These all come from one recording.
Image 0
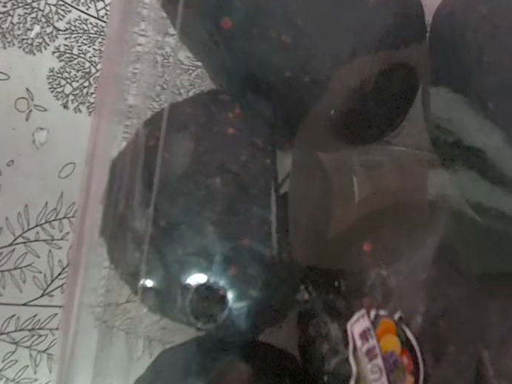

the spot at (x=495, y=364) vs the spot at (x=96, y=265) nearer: the spot at (x=495, y=364)
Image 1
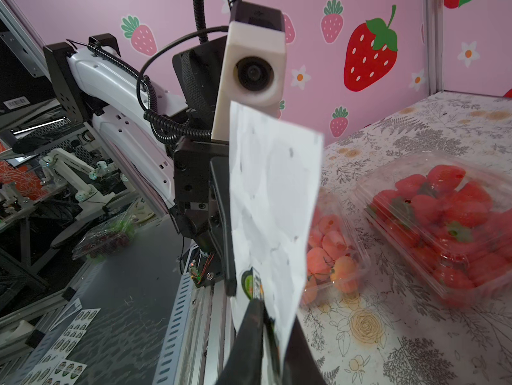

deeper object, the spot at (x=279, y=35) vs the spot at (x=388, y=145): the spot at (x=388, y=145)
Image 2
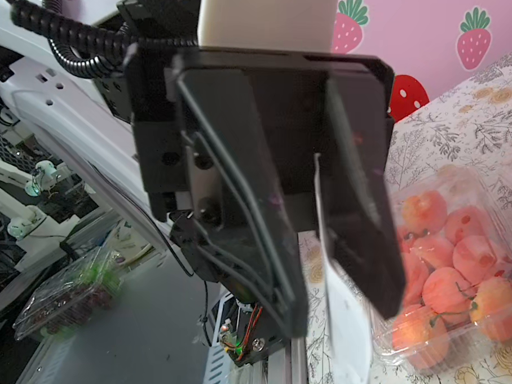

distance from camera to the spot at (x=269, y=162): 12.2 cm
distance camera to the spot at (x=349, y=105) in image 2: 12.7 cm
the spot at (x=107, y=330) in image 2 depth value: 72.5 cm
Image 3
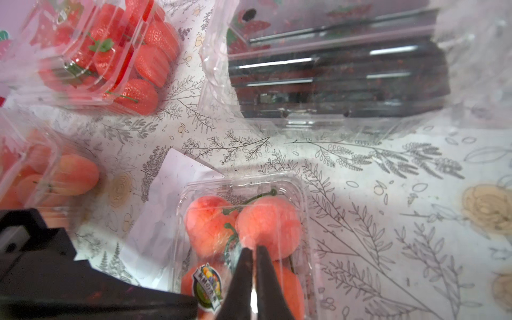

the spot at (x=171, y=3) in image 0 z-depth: 11.1 cm
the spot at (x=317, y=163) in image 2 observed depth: 14.7 cm
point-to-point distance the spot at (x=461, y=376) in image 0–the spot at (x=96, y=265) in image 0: 14.6 cm
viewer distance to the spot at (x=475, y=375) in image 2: 25.3 cm
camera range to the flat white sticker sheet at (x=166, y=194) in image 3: 18.8 cm
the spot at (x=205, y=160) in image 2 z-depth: 14.1 cm
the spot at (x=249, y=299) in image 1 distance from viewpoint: 10.3 cm
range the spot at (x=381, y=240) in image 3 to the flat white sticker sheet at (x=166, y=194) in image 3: 18.9 cm
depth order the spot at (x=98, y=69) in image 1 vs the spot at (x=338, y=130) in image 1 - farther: the spot at (x=338, y=130) in image 1
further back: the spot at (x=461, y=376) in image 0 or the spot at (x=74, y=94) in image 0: the spot at (x=74, y=94) in image 0
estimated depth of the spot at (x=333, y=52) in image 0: 10.6 cm
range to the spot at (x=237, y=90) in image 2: 13.3 cm
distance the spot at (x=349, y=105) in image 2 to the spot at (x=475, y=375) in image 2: 24.5 cm
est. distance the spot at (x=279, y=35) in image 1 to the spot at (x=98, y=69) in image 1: 31.0 cm
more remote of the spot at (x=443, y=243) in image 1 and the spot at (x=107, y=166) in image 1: the spot at (x=107, y=166) in image 1
